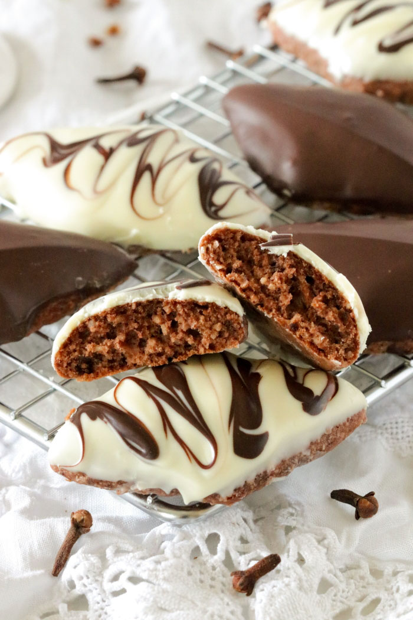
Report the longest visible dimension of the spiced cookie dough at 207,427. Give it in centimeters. My estimate is 7.6 cm.
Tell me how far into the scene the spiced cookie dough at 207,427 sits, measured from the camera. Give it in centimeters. 28.2 cm or so.
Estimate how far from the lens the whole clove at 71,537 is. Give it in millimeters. Approximately 287 mm.
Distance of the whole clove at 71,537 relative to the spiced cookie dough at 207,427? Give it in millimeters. Somewhere around 43 mm.
